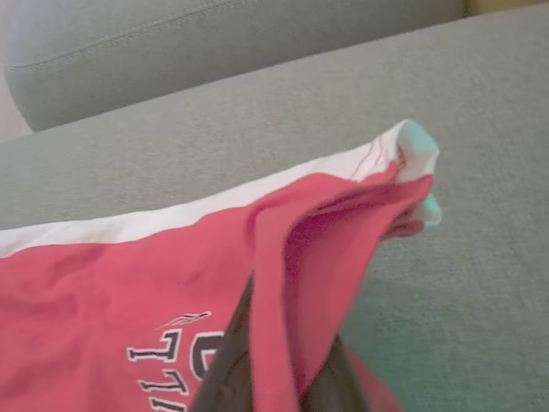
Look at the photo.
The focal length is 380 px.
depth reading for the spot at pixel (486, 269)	17.0 centimetres
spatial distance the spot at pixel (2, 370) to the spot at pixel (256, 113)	20.3 centimetres
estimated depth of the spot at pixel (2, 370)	16.3 centimetres
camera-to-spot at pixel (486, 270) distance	17.0 centimetres
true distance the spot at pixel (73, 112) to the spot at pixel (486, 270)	49.8 centimetres
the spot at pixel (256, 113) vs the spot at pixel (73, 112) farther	The spot at pixel (73, 112)
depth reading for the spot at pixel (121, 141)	29.1 centimetres
